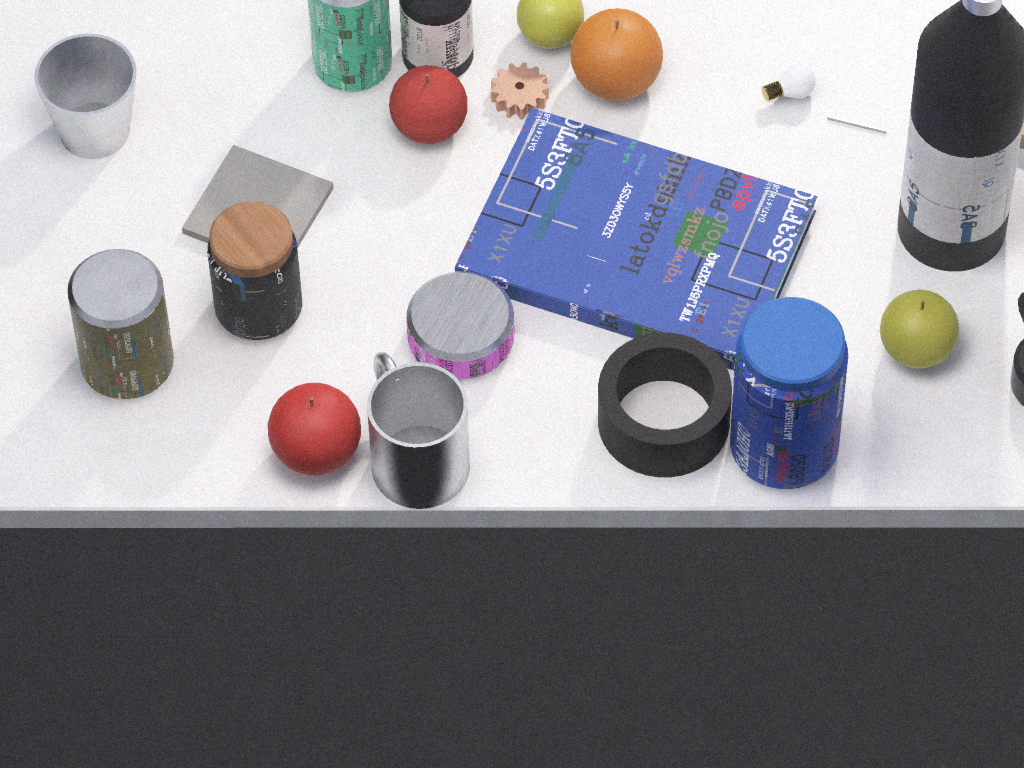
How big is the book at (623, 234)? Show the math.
Actual size ~ 25.0 cm
Edges: (491, 192), (783, 285)
Size in pixels = sqrt((783 - 491)**2 + (285 - 192)**2) = 306 px
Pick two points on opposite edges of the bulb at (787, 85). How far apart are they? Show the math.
Actual size ~ 4.5 cm
Edges: (764, 98), (813, 73)
Size in pixels = sqrt((813 - 764)**2 + (98 - 73)**2) = 55 px
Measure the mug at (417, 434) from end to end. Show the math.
Actual size ~ 11.5 cm
Edges: (415, 363), (421, 508)
Size in pixels = sqrt((421 - 415)**2 + (508 - 363)**2) = 145 px
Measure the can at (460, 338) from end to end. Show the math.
Actual size ~ 8.7 cm
Edges: (460, 272), (460, 378)
Size in pixels = 378 - 272 = 106 px
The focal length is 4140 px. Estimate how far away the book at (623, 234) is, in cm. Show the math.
Depth = focal length * actual size / size in pixels = 4140 * 25.0 / 306 = 338.2 cm
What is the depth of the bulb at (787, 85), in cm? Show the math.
Depth = focal length * actual size / size in pixels = 4140 * 4.5 / 55 = 338.7 cm
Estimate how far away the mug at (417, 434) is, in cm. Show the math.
Depth = focal length * actual size / size in pixels = 4140 * 11.5 / 145 = 328.3 cm
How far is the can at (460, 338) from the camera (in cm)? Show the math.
Depth = focal length * actual size / size in pixels = 4140 * 8.7 / 106 = 339.8 cm
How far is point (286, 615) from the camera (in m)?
3.996
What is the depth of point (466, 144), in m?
3.401
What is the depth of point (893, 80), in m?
3.431
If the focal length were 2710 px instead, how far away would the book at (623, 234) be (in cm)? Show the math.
Depth = focal length * actual size / size in pixels = 2710 * 25.0 / 306 = 221.4 cm
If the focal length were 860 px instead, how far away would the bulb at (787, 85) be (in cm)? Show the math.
Depth = focal length * actual size / size in pixels = 860 * 4.5 / 55 = 70.4 cm
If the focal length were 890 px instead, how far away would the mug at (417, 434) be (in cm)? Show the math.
Depth = focal length * actual size / size in pixels = 890 * 11.5 / 145 = 70.6 cm
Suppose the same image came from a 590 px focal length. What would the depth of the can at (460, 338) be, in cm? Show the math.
Depth = focal length * actual size / size in pixels = 590 * 8.7 / 106 = 48.4 cm
